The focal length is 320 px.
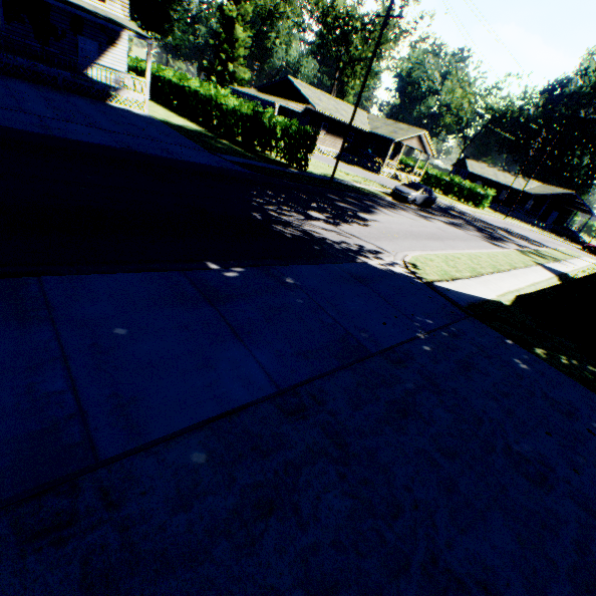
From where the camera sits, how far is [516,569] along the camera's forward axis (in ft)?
10.4

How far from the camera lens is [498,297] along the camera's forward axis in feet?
35.6

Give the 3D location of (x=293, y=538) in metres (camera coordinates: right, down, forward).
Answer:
(-0.04, 2.14, 2.82)

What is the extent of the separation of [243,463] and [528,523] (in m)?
3.42

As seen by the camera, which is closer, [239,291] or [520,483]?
[520,483]

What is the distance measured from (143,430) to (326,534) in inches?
80.2

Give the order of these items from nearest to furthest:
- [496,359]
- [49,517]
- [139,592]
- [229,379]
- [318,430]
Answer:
1. [139,592]
2. [49,517]
3. [318,430]
4. [229,379]
5. [496,359]

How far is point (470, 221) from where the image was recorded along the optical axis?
29448 mm

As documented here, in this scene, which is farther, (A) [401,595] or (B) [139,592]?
(A) [401,595]

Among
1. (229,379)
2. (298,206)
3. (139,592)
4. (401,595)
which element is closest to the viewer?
(139,592)

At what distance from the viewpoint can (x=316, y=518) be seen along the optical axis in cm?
302

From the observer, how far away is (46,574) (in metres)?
2.20

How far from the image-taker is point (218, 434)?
3.47 meters

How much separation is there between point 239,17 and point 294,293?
218 ft

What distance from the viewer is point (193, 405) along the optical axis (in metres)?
3.68

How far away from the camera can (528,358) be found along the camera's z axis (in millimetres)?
7587

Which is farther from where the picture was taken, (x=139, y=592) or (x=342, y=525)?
(x=342, y=525)

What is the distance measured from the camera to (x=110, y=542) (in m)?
2.44

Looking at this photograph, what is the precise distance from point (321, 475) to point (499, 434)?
3.21 m

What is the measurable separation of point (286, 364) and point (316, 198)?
13.2 meters

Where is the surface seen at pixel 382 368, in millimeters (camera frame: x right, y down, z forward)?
(1454, 1214, 5438)

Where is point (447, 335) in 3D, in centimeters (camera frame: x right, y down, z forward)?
(344, 87, 732)

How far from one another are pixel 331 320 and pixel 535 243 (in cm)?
3406
